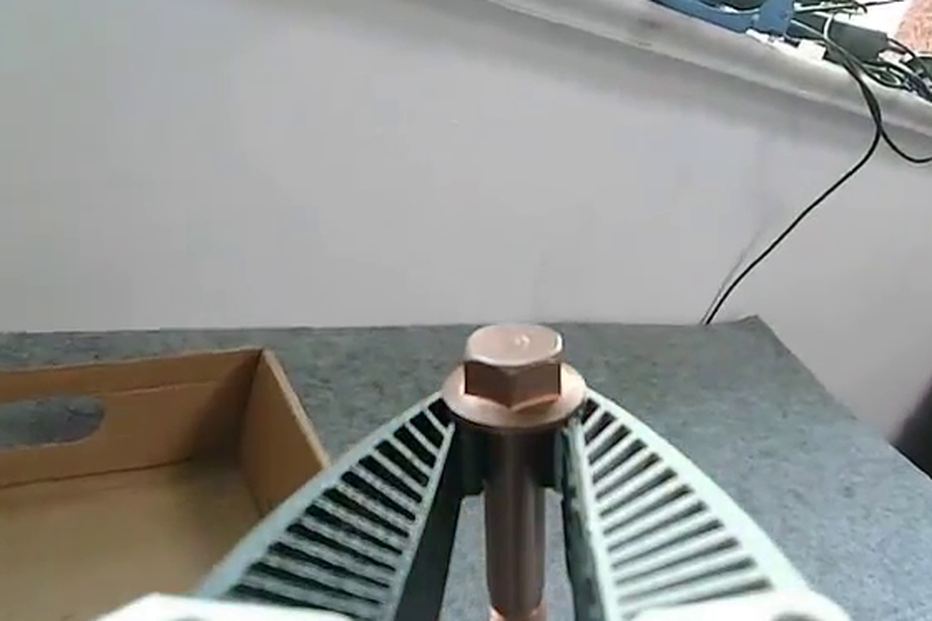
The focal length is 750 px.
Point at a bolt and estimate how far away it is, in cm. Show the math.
Pixel: (510, 367)
Opposite edges: (464, 368), (560, 368)
Span in the image = 560 - 464 = 96 px
Actual span ≈ 1.5 cm
Depth = focal length × actual span / span in the image = 750 × 1.5 / 96 = 11.7 cm
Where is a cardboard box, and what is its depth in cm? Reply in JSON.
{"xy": [120, 513], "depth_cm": 32.4}
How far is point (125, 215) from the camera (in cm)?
40.6
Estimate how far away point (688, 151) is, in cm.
61.7
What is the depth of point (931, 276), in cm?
93.4
